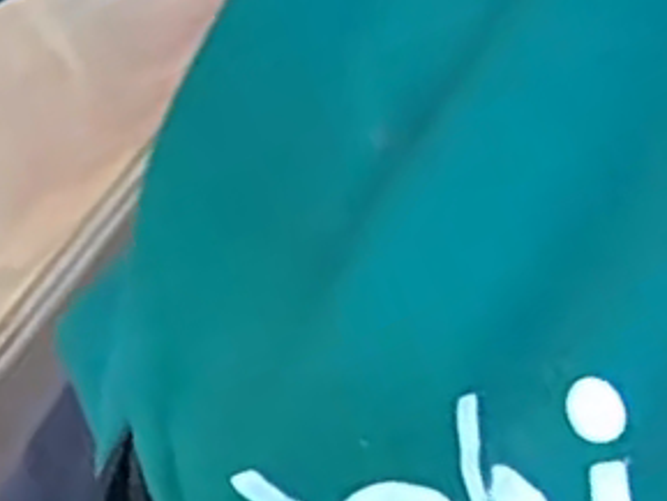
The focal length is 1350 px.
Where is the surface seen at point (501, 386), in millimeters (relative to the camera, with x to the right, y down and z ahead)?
(36, 29, 296)

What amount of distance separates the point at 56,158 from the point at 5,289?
10.9 cm

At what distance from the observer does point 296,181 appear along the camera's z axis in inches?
14.22

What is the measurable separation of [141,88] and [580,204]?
804mm

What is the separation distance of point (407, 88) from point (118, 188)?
2.375 ft

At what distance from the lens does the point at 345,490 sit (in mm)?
355

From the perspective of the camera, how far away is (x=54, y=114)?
39.83 inches

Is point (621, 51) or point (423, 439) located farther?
point (423, 439)

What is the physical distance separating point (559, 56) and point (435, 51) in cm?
4.0

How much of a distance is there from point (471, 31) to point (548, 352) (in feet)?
0.24

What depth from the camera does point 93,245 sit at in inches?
39.72

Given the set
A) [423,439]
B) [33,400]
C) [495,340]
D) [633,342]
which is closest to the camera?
[633,342]

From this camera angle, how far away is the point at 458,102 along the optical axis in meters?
0.30

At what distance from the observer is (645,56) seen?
0.26 m

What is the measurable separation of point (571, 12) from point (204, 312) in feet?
0.53

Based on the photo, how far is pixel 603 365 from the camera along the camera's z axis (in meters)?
0.27

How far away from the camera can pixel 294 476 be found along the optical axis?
364 mm

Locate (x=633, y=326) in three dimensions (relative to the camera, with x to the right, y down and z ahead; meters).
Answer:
(0.057, 0.015, 0.265)

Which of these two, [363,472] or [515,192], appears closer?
[515,192]

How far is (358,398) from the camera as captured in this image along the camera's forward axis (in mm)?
347

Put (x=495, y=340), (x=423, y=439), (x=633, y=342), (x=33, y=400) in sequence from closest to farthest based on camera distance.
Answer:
(x=633, y=342)
(x=495, y=340)
(x=423, y=439)
(x=33, y=400)

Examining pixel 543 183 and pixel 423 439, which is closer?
pixel 543 183

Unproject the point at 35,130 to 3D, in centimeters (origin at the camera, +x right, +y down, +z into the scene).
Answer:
(-22.4, -9.1, 100.5)
